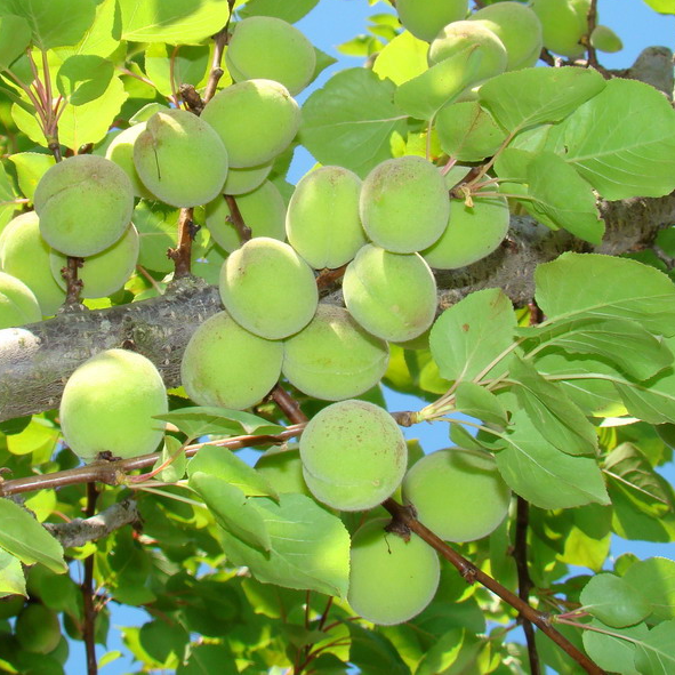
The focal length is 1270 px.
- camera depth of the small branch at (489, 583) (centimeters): 44
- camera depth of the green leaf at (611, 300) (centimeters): 42
